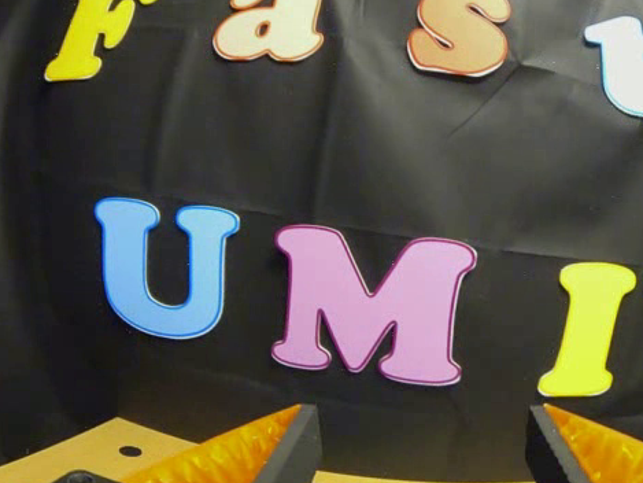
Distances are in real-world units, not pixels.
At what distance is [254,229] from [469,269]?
399 mm

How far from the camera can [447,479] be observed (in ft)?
2.571

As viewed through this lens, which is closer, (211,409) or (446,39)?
(446,39)

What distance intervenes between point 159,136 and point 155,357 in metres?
0.511

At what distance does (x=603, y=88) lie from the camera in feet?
2.250

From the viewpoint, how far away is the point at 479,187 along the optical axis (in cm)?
73.4

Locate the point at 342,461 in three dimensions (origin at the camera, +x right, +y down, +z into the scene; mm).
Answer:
(21, 528, 824)

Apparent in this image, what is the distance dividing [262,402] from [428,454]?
35.5 centimetres

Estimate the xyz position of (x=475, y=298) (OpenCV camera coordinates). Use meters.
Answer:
(0.269, 0.118, 0.738)

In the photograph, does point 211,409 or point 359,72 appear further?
point 211,409

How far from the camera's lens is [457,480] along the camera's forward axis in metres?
0.779

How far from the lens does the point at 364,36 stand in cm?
75.7

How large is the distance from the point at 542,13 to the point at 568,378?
2.800ft

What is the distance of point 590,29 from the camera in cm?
69.1

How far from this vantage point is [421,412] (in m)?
0.769

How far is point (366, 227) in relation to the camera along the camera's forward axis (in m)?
0.768

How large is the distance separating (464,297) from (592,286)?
0.252 metres

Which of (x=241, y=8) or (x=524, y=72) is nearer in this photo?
(x=524, y=72)

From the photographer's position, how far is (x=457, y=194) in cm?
74.1

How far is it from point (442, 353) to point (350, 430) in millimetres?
264

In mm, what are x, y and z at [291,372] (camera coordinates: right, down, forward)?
(-65, 284, 810)
